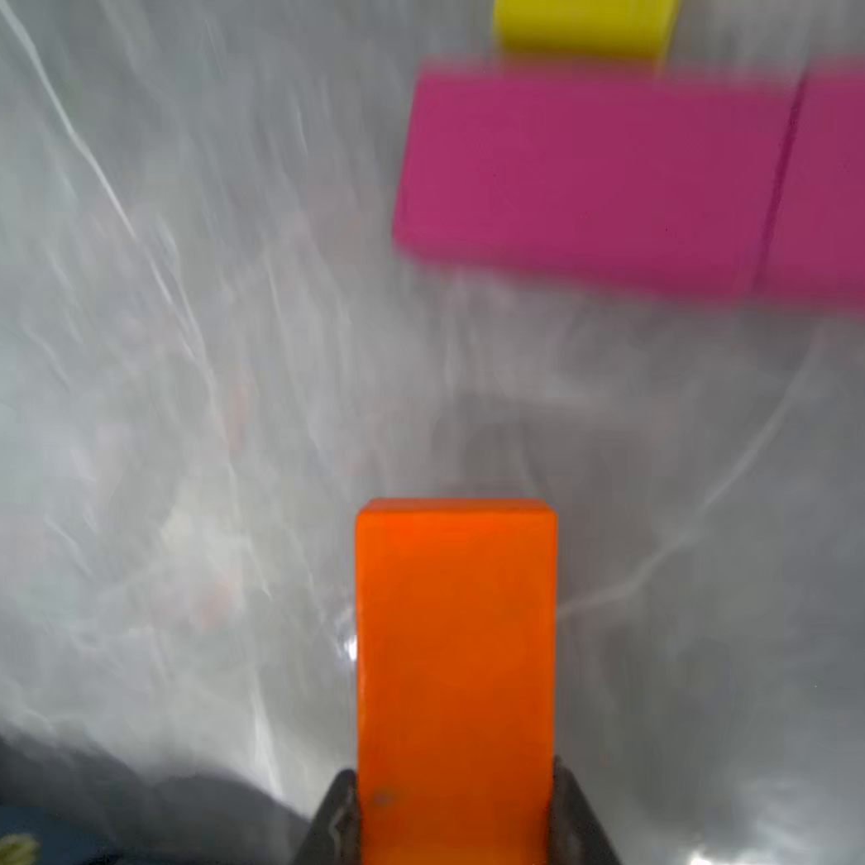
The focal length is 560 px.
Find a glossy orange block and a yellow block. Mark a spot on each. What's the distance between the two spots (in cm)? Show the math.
Glossy orange block: at (454, 560), depth ≈ 7.6 cm
Yellow block: at (609, 35), depth ≈ 8.9 cm
Gap across the image ≈ 8.1 cm
Depth gap = 8.9 − 7.6 = 1.3 cm
Distance = √(gap across the image² + depth gap²) = √(8.1² + 1.3²) = 8.2 cm
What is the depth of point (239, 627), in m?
0.124
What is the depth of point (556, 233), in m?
0.090
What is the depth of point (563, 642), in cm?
10.6
